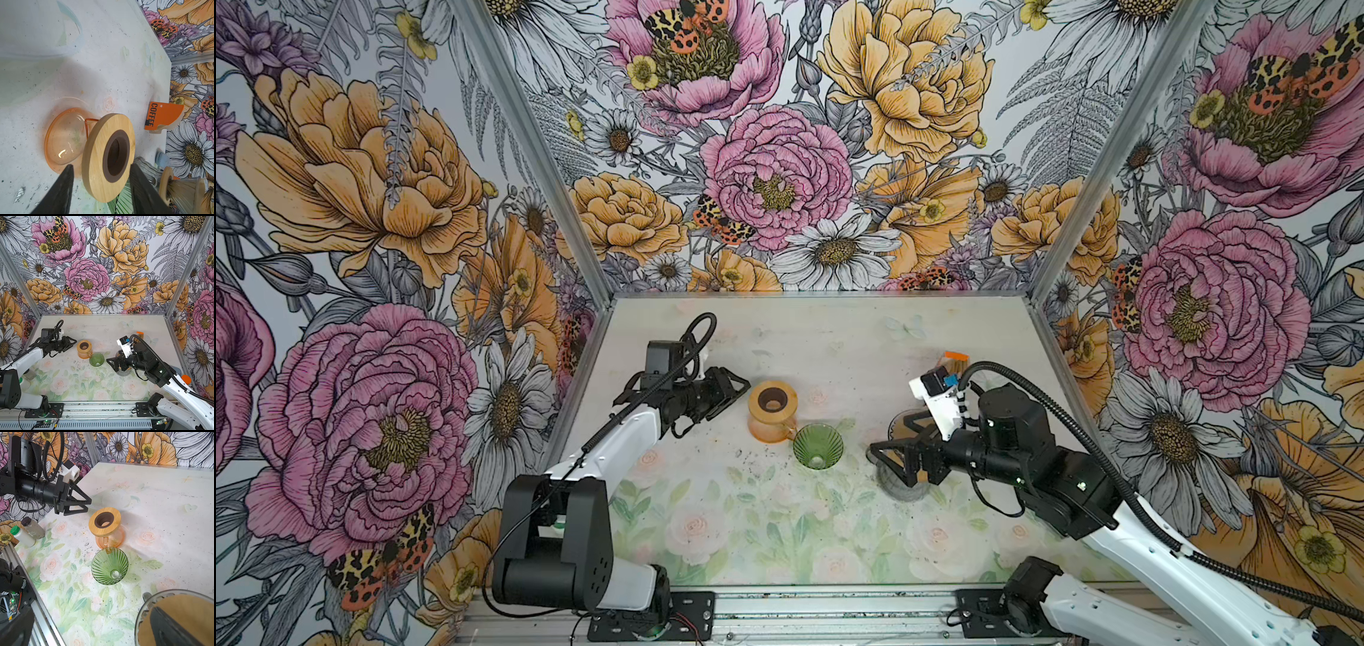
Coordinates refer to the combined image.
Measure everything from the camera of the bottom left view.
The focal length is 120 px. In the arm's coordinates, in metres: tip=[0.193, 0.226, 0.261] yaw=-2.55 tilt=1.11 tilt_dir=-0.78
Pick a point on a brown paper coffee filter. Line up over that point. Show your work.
Brown paper coffee filter: at (202, 611)
Where the gripper would land: (129, 626)
Error right in the picture ~ 0.098 m
Error up in the picture ~ 0.005 m
Picture right, in the arm's axes = (cos(yaw), sin(yaw)) = (cos(-2.55), sin(-2.55)) = (-0.830, -0.558)
Picture up, in the arm's axes = (-sin(yaw), cos(yaw)) = (0.558, -0.830)
Move = error right * picture right + error up * picture up = 0.098 * (-0.830, -0.558) + 0.005 * (0.558, -0.830) = (-0.079, -0.059) m
Goal = tip + move = (0.193, 0.226) + (-0.079, -0.059) = (0.114, 0.167) m
Length of the move = sqrt((-0.079)**2 + (-0.059)**2) = 0.099 m
Already lined up (within 0.02 m)? 0.099 >= 0.02, so no
